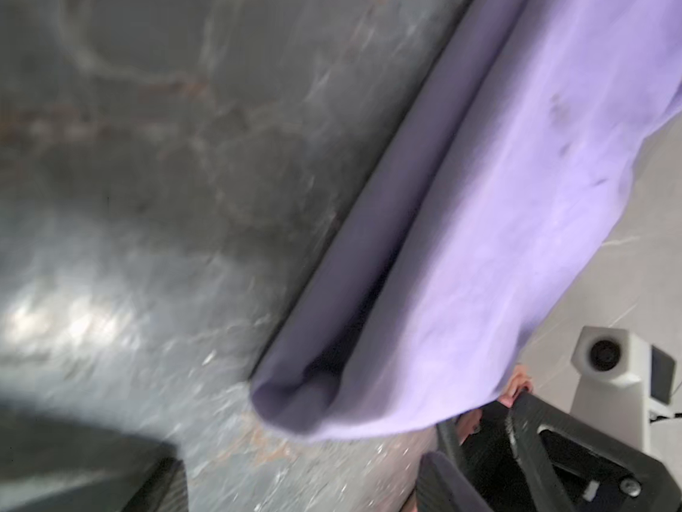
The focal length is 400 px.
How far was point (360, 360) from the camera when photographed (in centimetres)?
9.7

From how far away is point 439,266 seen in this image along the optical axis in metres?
0.10

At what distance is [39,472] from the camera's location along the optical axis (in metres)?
0.06

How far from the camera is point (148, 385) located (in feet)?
0.24

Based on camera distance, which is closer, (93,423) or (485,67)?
(93,423)

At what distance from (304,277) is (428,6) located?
0.06 m

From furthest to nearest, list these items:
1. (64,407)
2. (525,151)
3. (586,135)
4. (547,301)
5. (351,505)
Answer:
(351,505) → (547,301) → (586,135) → (525,151) → (64,407)

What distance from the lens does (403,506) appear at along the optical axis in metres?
0.45

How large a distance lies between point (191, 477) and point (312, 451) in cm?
6.4

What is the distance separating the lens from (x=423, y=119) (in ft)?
0.30

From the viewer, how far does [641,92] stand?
0.461ft

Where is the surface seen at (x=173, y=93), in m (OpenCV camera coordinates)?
(-0.022, -0.020, 0.051)

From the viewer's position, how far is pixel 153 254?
2.37 inches

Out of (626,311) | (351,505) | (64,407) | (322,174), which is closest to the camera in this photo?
(64,407)

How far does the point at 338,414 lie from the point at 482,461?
0.18 metres

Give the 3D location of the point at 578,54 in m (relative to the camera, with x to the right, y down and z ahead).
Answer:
(0.055, -0.044, 0.100)

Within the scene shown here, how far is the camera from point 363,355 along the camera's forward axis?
0.10 metres

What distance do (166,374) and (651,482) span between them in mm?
222

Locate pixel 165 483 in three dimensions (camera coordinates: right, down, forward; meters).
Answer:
(-0.036, 0.043, 0.079)

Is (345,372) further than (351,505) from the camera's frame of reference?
No

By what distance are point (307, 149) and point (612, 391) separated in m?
0.26

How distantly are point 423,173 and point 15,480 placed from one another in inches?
3.72
